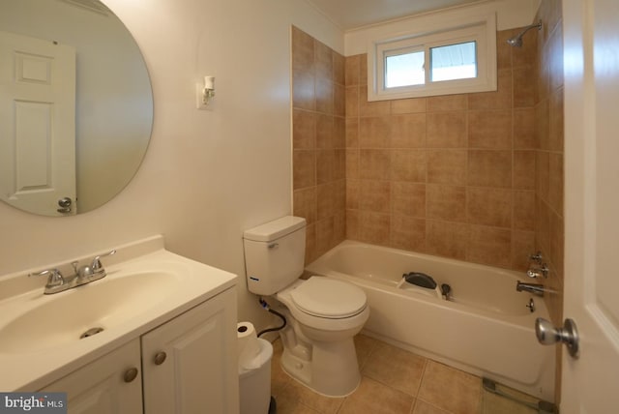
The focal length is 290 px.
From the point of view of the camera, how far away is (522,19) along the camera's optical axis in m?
2.07

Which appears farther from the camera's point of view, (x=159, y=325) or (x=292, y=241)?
(x=292, y=241)

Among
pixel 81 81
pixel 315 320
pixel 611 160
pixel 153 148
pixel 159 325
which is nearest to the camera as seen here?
pixel 611 160

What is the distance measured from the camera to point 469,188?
7.70 feet

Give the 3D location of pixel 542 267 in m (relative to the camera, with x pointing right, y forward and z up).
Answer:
(1.37, 1.74, -0.36)

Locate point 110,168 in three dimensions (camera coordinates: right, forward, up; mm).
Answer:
(-777, 1151, 149)

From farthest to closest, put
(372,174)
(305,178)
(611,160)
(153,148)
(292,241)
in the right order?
(372,174), (305,178), (292,241), (153,148), (611,160)

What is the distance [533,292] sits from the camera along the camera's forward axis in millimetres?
1787

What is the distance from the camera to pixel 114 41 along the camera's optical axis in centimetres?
113

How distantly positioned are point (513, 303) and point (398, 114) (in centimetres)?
169

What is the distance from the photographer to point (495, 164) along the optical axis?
87.7 inches

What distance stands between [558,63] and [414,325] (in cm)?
160

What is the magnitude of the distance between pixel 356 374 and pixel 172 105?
1712 mm

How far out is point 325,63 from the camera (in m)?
2.43

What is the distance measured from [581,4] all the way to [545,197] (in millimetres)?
1526

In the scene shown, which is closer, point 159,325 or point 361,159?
point 159,325

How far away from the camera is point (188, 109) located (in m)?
1.40

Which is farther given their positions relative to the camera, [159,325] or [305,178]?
[305,178]

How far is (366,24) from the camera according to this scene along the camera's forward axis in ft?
8.41

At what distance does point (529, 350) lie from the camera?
5.07ft

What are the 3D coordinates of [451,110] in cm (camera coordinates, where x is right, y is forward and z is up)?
(113, 235, 77)

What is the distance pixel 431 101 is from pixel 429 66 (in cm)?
31

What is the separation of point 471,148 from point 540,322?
6.51 feet
